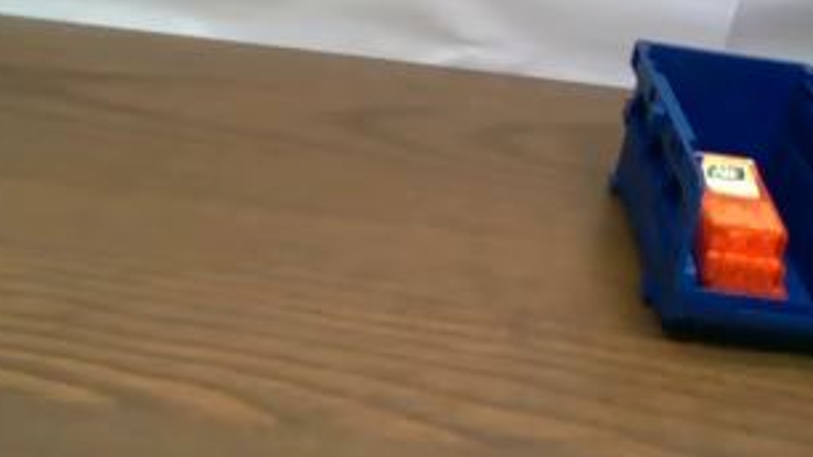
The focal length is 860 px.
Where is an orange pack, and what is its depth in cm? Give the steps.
Pixel: (739, 227)
Edges: (700, 224), (782, 224)
Size in pixels = 782 - 700 = 82 px
Actual size: about 3.8 cm
Distance = focal length * actual size / size in pixels = 860 * 3.8 / 82 = 39.9 cm
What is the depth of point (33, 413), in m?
0.314
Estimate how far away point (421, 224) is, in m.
0.446
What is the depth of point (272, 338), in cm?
36.2
